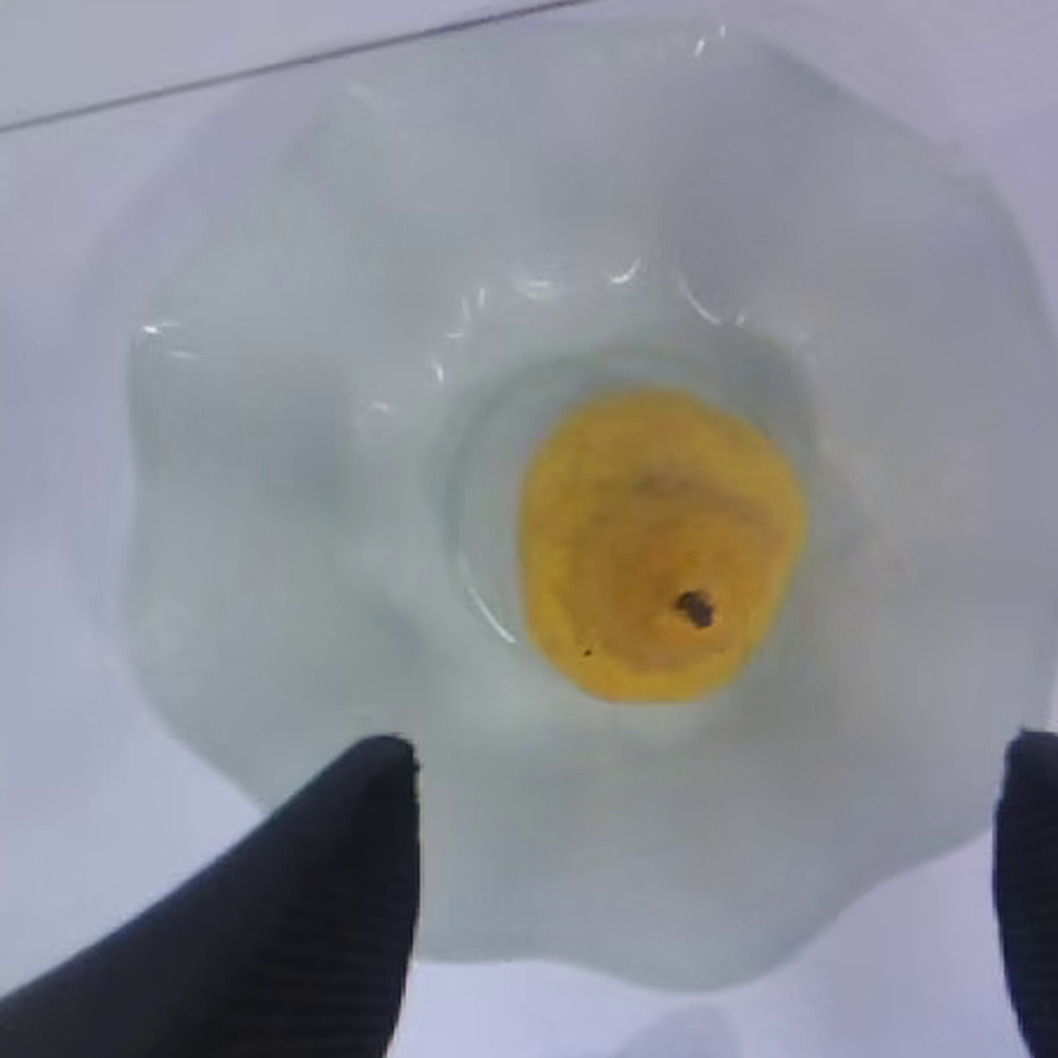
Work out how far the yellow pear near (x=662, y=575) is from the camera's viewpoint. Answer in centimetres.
Roughly 29.4 centimetres from the viewpoint.
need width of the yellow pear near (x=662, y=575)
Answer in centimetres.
About 7.3 centimetres, judging by the image.
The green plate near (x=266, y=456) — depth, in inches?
Maybe 11.2 inches.
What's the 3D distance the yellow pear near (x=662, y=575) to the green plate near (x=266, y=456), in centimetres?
The distance is about 10.2 centimetres.
